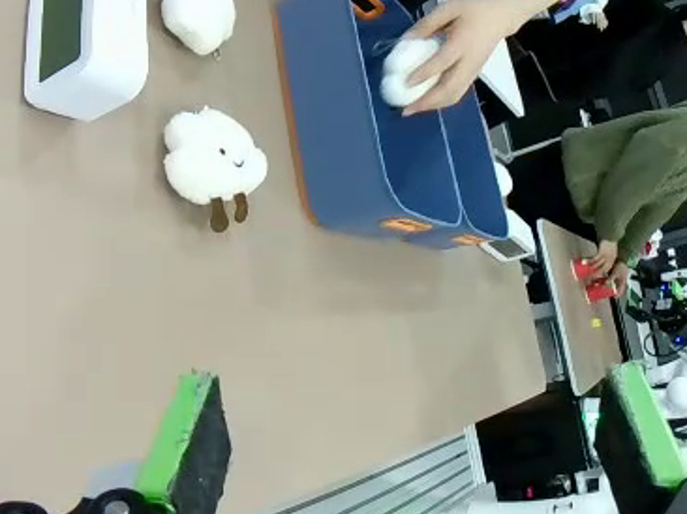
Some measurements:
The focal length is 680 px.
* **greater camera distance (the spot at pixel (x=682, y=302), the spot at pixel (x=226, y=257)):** The spot at pixel (x=682, y=302).
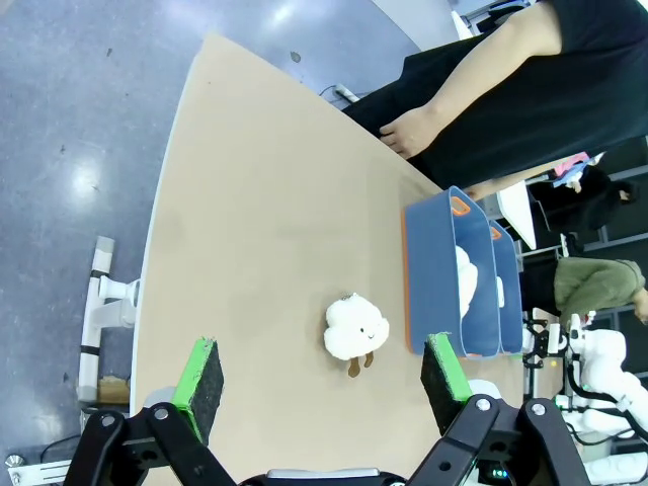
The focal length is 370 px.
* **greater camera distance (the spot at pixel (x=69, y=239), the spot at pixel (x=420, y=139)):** The spot at pixel (x=69, y=239).
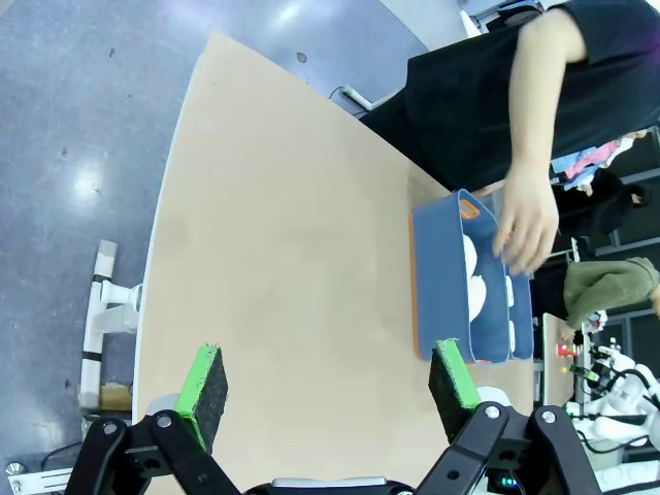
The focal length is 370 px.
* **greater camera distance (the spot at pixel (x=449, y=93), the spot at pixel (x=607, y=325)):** The spot at pixel (x=607, y=325).
